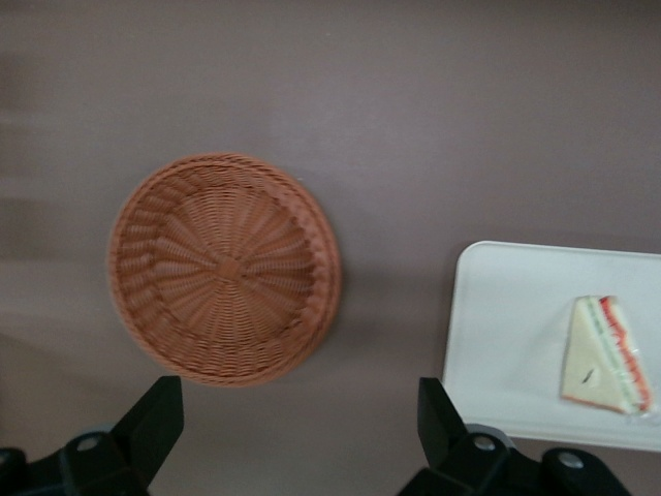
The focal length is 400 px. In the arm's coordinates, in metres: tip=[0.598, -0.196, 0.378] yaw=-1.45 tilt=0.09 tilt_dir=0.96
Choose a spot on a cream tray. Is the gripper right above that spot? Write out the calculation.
Cream tray: pixel (506, 311)
Spot straight below the gripper: (339, 268)
Error right in the picture ≈ 0.218 m
Error up in the picture ≈ -0.067 m
Picture right, in the arm's axes = (cos(yaw), sin(yaw)) = (cos(-1.45), sin(-1.45)) = (0.121, -0.993)
Picture up, in the arm's axes = (-sin(yaw), cos(yaw)) = (0.993, 0.121)
Move = error right * picture right + error up * picture up = 0.218 * (0.121, -0.993) + (-0.067) * (0.993, 0.121) = (-0.040, -0.225) m
New position = tip + move = (0.598, -0.196) + (-0.040, -0.225) = (0.558, -0.421) m
Length of the move = sqrt((-0.040)^2 + (-0.225)^2) = 0.229 m
Lined up (within 0.02 m)? 0.229 >= 0.02, so no
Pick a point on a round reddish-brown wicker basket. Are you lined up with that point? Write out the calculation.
Round reddish-brown wicker basket: pixel (222, 269)
Spot straight below the gripper: (339, 268)
Error right in the picture ≈ -0.157 m
Error up in the picture ≈ -0.006 m
Picture right, in the arm's axes = (cos(yaw), sin(yaw)) = (cos(-1.45), sin(-1.45)) = (0.121, -0.993)
Picture up, in the arm's axes = (-sin(yaw), cos(yaw)) = (0.993, 0.121)
Move = error right * picture right + error up * picture up = -0.157 * (0.121, -0.993) + (-0.006) * (0.993, 0.121) = (-0.025, 0.155) m
New position = tip + move = (0.598, -0.196) + (-0.025, 0.155) = (0.573, -0.041) m
Length of the move = sqrt((-0.025)^2 + 0.155^2) = 0.157 m
Lined up (within 0.02 m)? 0.157 >= 0.02, so no
